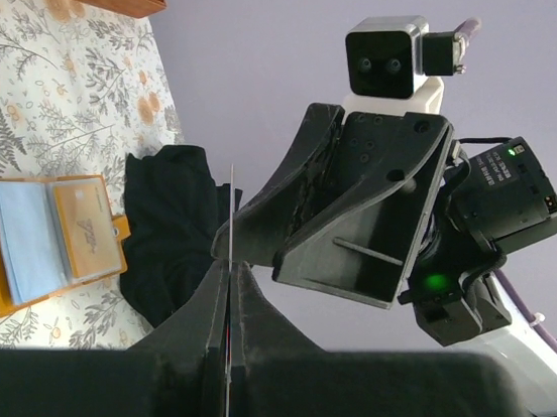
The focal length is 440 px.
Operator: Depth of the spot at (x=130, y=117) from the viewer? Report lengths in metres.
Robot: 0.554 m.
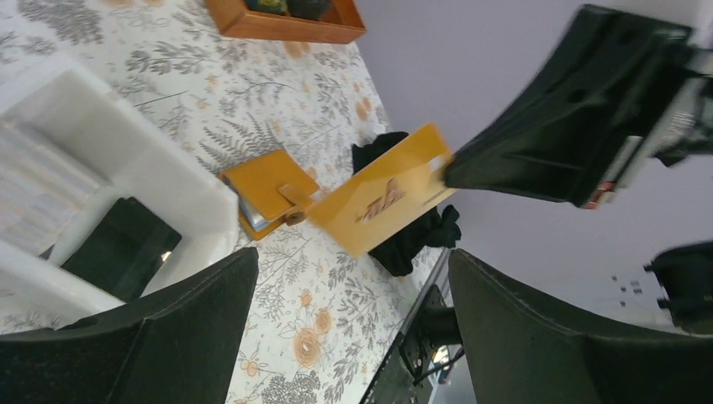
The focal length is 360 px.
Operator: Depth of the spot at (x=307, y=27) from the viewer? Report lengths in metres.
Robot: 0.534 m.
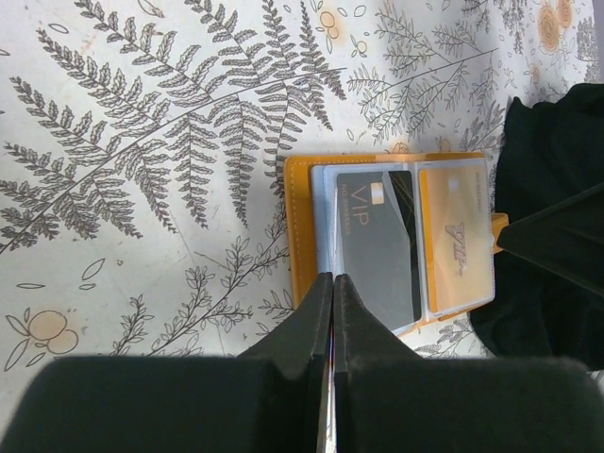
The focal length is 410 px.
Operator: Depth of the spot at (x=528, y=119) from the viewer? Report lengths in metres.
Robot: 0.301 m.
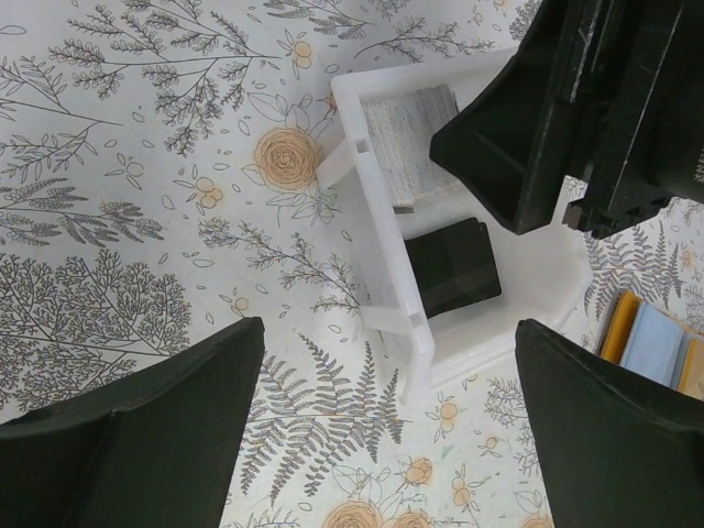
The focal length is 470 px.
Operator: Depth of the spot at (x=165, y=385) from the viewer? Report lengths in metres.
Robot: 0.094 m.
